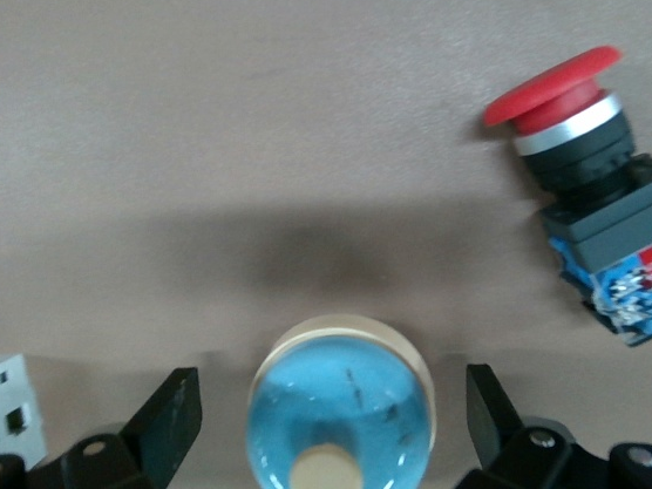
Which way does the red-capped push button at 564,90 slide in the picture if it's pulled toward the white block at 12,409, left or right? Left.
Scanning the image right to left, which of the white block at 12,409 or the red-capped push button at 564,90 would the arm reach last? The white block.
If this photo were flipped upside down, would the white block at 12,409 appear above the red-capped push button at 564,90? Yes.
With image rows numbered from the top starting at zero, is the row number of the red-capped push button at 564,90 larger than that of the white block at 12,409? No.
